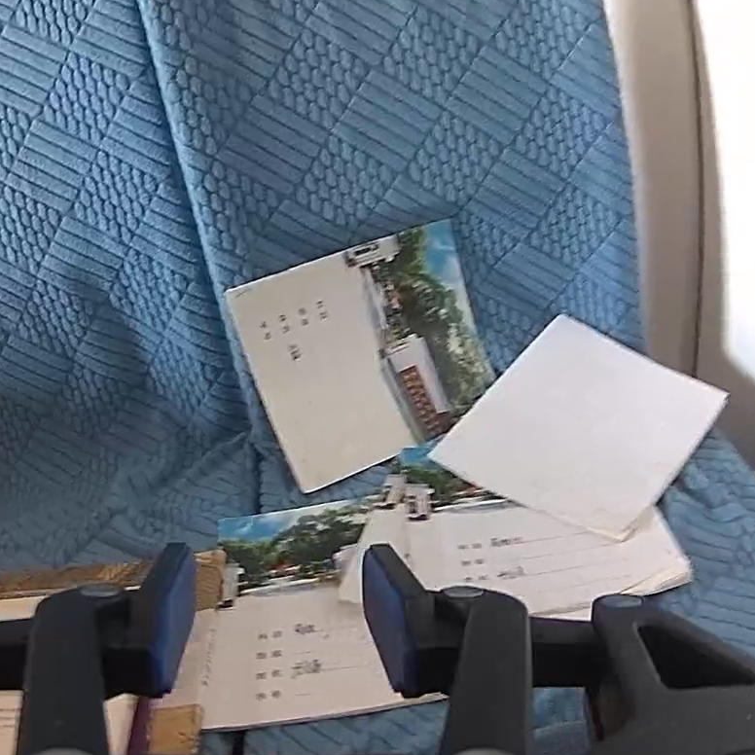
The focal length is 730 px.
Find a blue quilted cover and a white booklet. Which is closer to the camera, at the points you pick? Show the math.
Blue quilted cover: at (331, 29), depth ≈ 47.5 cm
White booklet: at (363, 350), depth ≈ 55.3 cm
Compare the depths: 47.5 < 55.3
Closer to the camera: blue quilted cover
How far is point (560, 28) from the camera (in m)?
0.460
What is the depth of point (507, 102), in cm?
48.8
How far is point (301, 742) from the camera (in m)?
0.359
